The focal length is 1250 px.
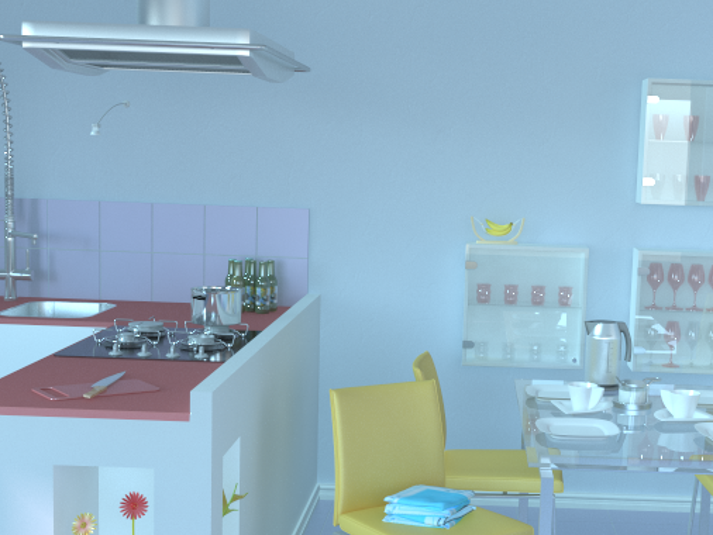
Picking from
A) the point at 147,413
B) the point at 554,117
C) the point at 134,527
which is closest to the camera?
the point at 147,413

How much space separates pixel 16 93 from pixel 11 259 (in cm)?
62

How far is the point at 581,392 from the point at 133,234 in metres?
1.96

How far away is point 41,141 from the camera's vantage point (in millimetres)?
4824

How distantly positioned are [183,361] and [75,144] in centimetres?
159

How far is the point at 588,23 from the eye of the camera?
459cm

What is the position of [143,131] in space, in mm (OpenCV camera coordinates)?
(-787, -503, 4785)

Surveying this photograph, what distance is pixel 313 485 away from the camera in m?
4.74

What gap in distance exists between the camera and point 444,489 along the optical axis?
338 centimetres

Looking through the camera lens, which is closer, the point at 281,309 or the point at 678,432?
the point at 678,432

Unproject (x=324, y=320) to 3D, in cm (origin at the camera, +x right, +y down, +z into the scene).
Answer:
(-12, 20, 479)

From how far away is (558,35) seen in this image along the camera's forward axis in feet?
15.1

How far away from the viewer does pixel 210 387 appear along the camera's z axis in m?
2.88

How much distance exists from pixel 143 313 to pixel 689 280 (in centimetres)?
197

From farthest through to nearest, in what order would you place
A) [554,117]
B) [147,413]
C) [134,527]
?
[554,117]
[134,527]
[147,413]

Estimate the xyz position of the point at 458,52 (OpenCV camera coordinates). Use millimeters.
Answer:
(380, -793, 4647)

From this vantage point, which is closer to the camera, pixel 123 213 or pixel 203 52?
pixel 203 52

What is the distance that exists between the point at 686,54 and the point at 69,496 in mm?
2794

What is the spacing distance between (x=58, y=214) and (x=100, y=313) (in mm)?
555

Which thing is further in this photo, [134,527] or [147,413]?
[134,527]

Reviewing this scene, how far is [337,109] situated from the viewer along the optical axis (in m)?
4.71

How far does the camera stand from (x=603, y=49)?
4.60 meters

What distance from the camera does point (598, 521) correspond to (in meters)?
4.57
